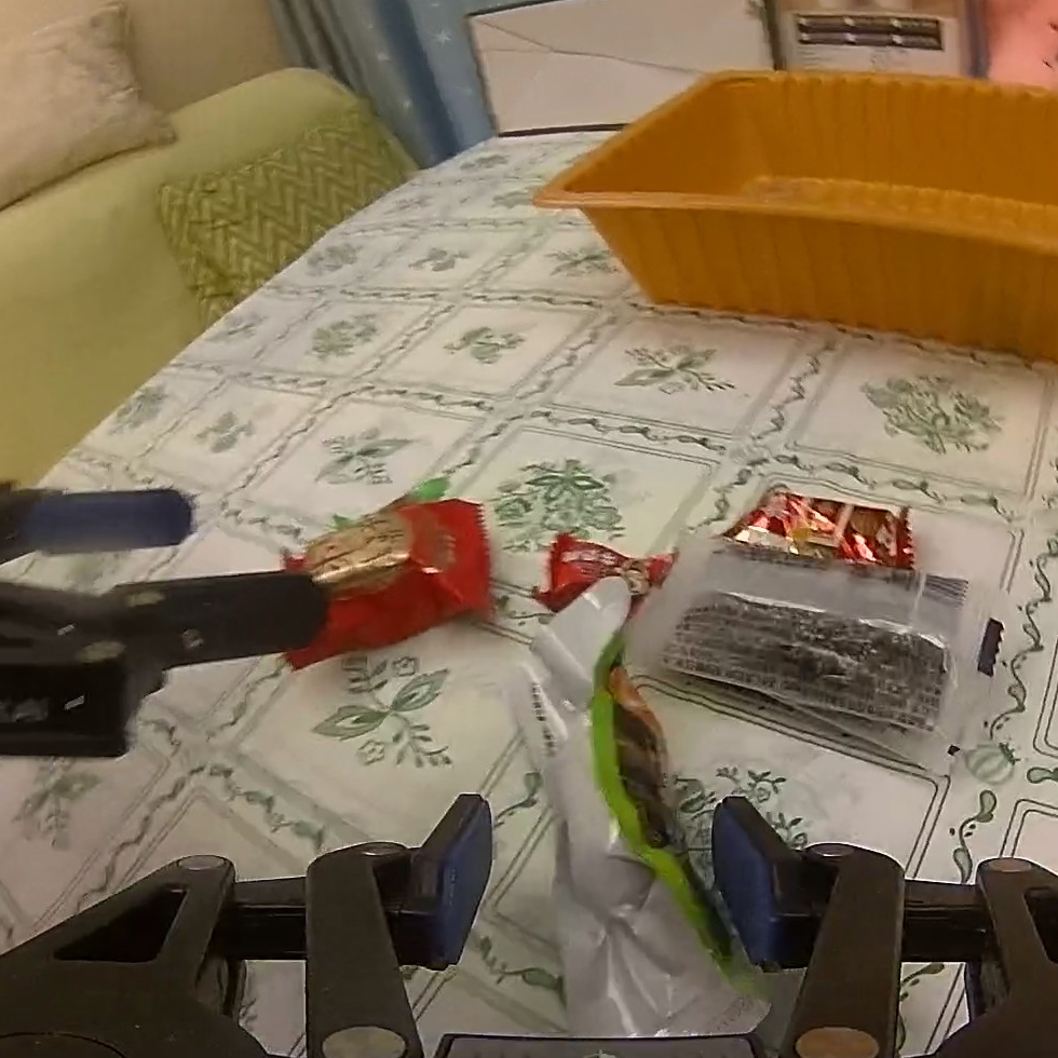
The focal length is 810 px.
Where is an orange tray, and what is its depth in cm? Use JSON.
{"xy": [1035, 213], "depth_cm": 34.0}
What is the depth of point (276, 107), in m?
1.120
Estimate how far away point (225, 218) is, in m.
1.051
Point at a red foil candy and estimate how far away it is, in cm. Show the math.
Location: (399, 573)
Edges: (366, 519), (397, 641)
Apparent span = √((397 − 366)² + (641 − 519)²) = 126 px
True span ≈ 3.7 cm
Depth = focal length × true span / apparent span = 810 × 3.7 / 126 = 23.8 cm
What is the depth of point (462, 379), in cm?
33.5
